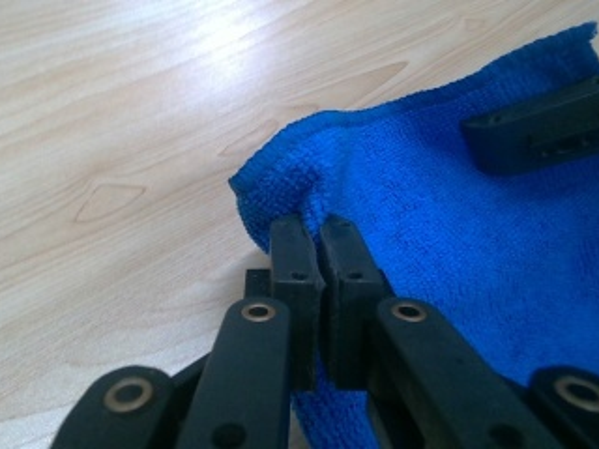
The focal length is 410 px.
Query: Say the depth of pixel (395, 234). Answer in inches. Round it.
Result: 5 inches or so.
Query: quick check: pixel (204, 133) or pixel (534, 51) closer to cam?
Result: Pixel (534, 51), it seems.
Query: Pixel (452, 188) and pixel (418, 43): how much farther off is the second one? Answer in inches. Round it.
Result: About 4 inches further away.
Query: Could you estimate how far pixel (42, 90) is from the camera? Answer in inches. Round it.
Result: About 7 inches.
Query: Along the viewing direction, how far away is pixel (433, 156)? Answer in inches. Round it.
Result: Roughly 6 inches.
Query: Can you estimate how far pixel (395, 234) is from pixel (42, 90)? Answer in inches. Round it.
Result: Around 7 inches.
